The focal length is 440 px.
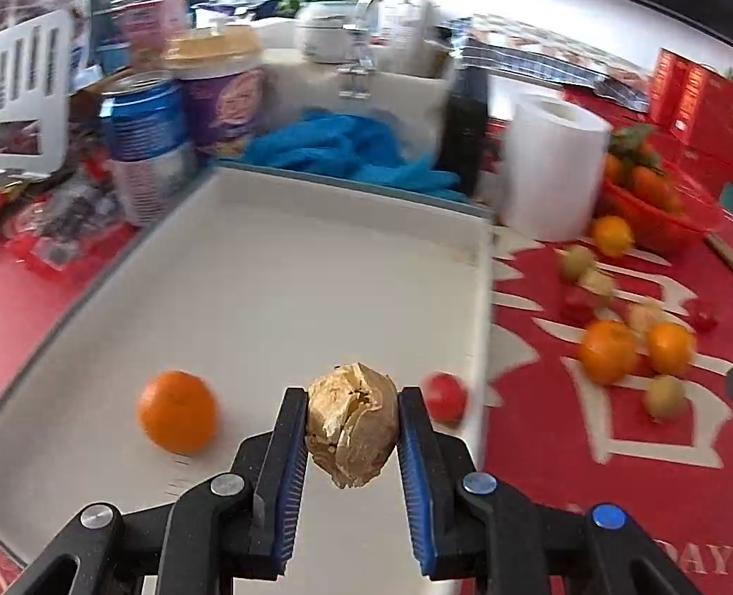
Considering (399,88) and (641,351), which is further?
(399,88)

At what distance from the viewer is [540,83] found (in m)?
1.370

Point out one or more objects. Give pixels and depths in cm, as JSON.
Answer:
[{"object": "cracked walnut", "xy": [353, 424], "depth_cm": 9.9}, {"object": "white tray", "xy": [291, 263], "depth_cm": 27.7}]

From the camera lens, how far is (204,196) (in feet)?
0.970

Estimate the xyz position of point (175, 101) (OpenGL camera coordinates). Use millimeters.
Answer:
(-130, 135, -256)

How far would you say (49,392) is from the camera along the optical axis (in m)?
0.176

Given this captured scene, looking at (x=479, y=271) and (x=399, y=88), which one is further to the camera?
(x=399, y=88)

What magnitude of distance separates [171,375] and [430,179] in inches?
9.47

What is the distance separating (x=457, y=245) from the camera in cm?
30.2

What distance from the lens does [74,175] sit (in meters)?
0.293

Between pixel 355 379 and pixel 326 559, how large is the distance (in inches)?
3.66

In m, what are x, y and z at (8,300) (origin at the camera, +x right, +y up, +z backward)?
(-0.259, -0.003, -0.237)

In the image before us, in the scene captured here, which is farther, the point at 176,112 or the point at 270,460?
the point at 176,112

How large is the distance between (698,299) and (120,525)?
1.310 ft

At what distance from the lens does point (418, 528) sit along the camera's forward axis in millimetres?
73

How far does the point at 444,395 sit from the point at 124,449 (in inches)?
5.95

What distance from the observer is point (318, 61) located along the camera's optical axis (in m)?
0.311

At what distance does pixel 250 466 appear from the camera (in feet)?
0.281
